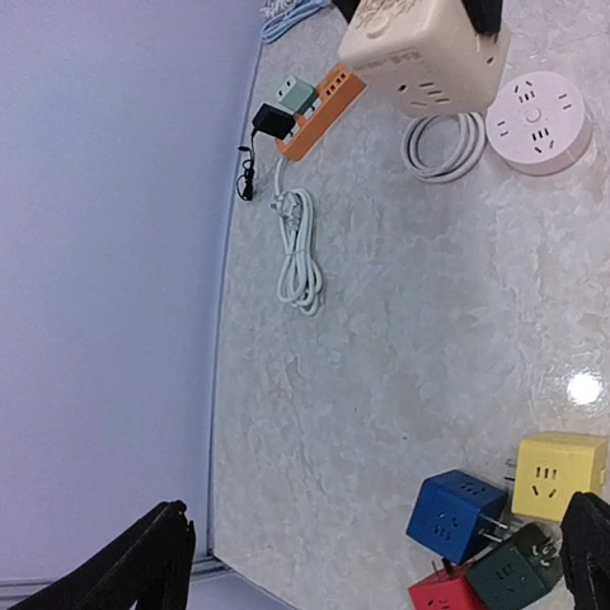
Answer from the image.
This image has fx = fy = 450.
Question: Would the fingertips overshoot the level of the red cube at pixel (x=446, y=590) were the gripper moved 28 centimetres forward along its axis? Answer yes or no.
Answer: Yes

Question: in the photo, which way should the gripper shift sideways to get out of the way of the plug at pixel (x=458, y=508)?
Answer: left

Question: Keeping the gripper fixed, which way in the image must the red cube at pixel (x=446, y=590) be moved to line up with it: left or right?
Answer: left

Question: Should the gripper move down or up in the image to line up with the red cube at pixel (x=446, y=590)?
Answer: down

